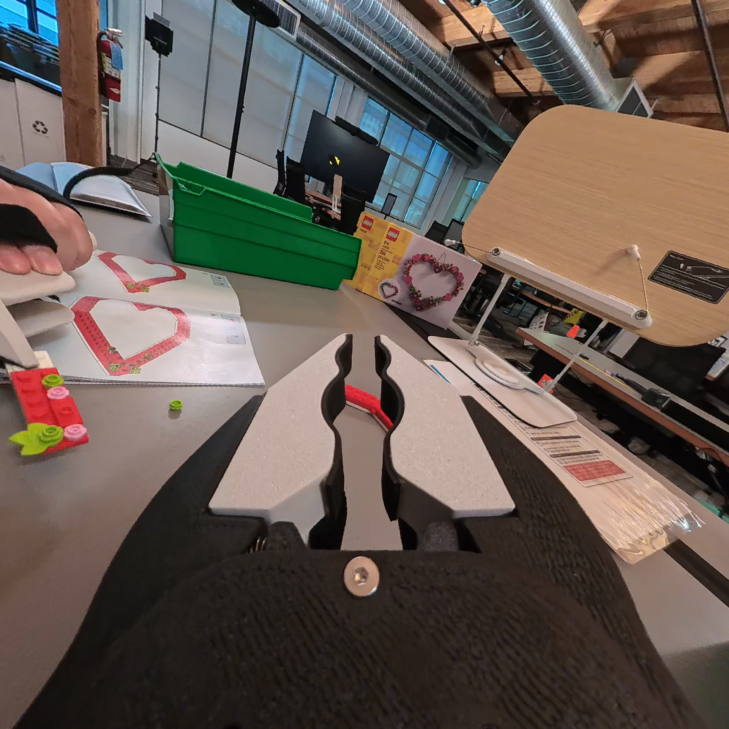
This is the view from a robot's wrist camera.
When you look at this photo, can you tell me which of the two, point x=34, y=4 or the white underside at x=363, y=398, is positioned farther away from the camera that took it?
point x=34, y=4
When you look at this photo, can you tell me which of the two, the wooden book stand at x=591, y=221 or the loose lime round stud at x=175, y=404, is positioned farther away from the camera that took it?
wooden book stand
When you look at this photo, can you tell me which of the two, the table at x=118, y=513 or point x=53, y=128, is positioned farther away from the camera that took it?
point x=53, y=128
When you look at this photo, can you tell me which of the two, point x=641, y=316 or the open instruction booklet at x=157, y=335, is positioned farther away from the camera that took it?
point x=641, y=316
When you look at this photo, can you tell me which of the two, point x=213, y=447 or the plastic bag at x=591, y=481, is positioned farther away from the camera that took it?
plastic bag at x=591, y=481
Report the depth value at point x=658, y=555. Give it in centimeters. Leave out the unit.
26.7
